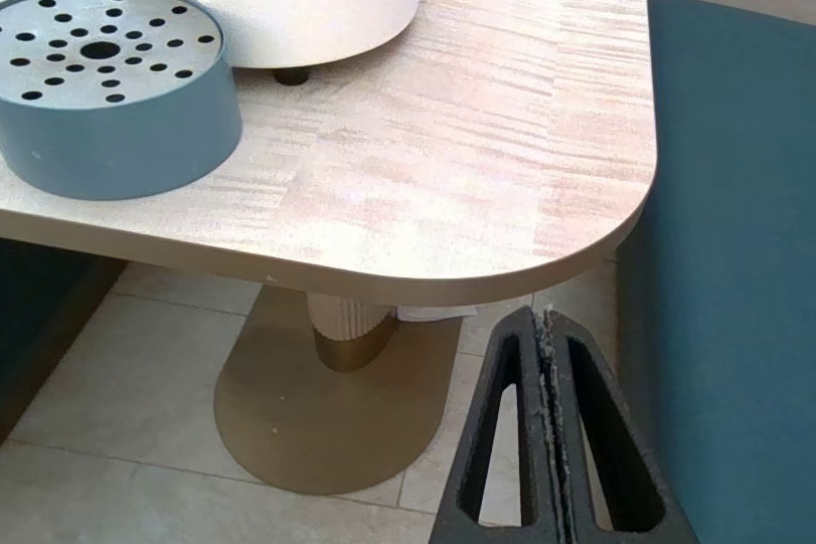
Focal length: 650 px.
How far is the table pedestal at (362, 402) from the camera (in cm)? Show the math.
Physical size ≈ 38.4 cm
Edges: (220, 378), (441, 416)
Apparent size = √((441 - 220)² + (416 - 378)²) = 224 px
Depth = focal length · physical size / apparent size = 650 · 38.4 / 224 = 111.4 cm
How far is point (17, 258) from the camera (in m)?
0.894
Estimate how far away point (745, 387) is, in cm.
65.8
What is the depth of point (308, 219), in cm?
32.7
